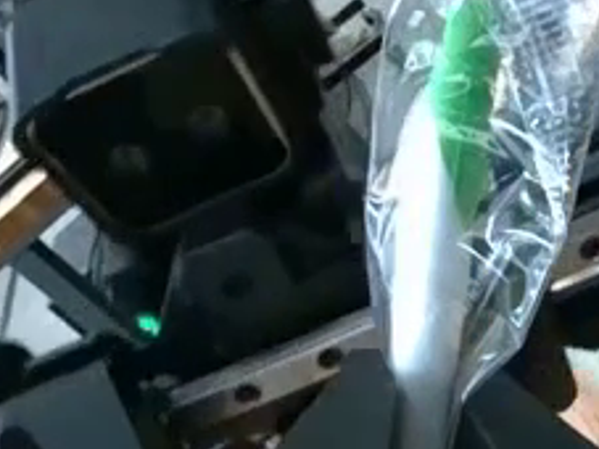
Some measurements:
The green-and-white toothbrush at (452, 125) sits 9.7 centimetres from the camera.
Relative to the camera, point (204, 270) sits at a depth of 18.3 centimetres.
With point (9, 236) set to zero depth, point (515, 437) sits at -146.4 centimetres.
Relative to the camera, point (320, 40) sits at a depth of 17.6 centimetres.
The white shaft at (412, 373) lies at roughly 9.7 centimetres from the camera.
